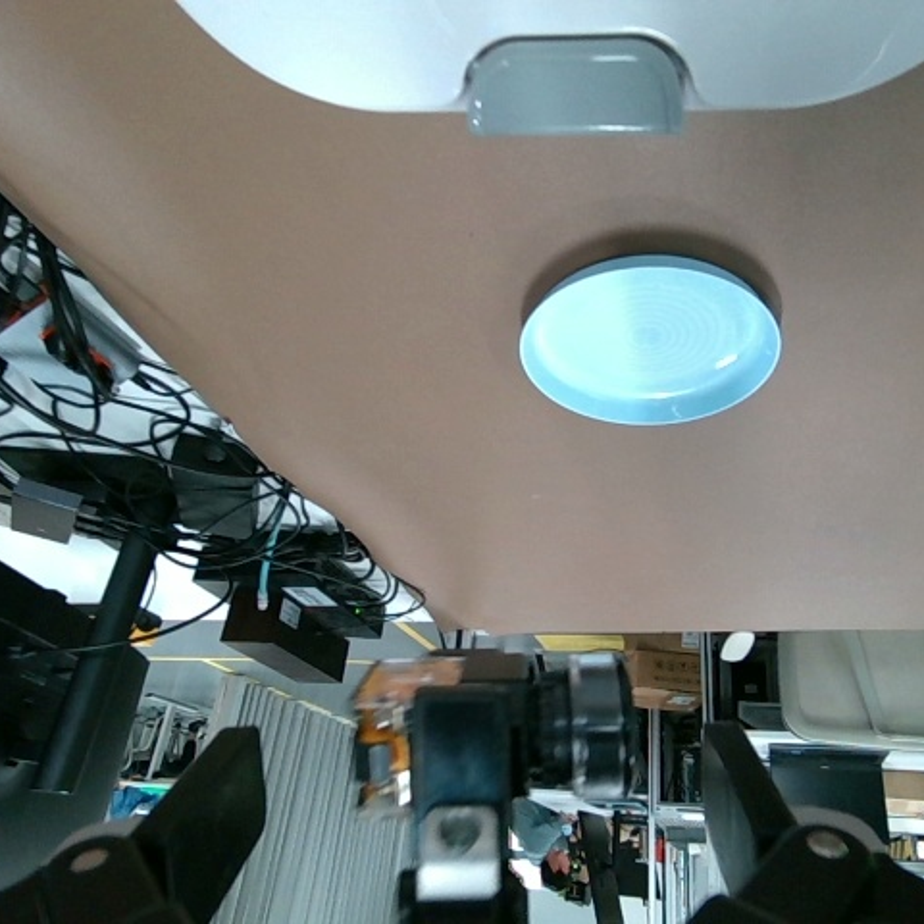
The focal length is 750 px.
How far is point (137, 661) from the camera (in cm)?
92.9
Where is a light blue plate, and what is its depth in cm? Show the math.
Location: (645, 341)
Edge pixels: (522, 339), (780, 339)
Span in the image = 780 - 522 = 258 px
Real span: about 18.4 cm
Depth = focal length * real span / span in the image = 750 * 18.4 / 258 = 53.5 cm
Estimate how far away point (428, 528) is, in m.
0.91
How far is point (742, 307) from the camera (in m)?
0.51
